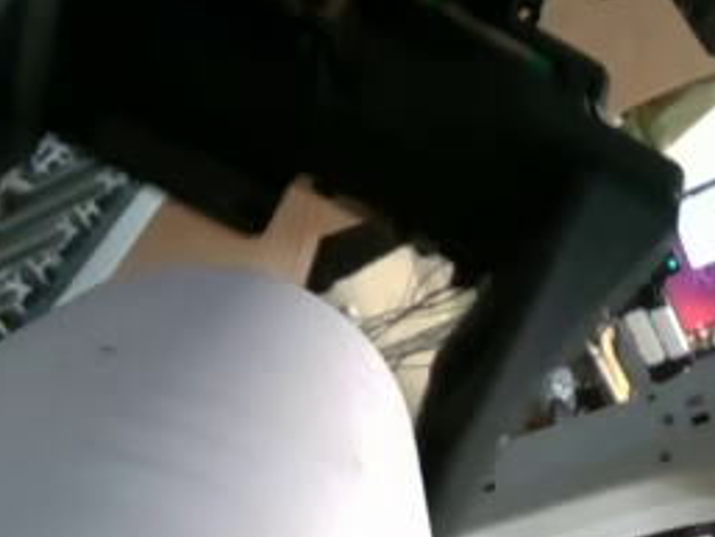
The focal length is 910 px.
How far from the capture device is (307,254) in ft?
3.131

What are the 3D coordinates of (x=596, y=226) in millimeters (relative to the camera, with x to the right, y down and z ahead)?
(42, -7, 155)

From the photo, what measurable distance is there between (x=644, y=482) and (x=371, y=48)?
27.9 centimetres

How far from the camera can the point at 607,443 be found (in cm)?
40.3

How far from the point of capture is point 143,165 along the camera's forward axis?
0.202m

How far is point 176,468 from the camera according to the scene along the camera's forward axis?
70 mm

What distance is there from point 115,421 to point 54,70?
0.436 ft

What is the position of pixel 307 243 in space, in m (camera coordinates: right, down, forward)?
(-0.050, -0.024, 0.962)

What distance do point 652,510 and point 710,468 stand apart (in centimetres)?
3.6

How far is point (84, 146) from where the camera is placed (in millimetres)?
204

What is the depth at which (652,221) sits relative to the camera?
157mm

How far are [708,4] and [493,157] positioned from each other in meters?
0.091

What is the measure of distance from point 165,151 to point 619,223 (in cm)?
9.7

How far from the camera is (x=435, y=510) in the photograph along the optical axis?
14.2 cm

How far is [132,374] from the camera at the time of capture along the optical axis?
87 millimetres

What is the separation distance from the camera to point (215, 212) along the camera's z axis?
203mm

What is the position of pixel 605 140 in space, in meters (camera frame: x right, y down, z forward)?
(0.046, -0.023, 0.165)
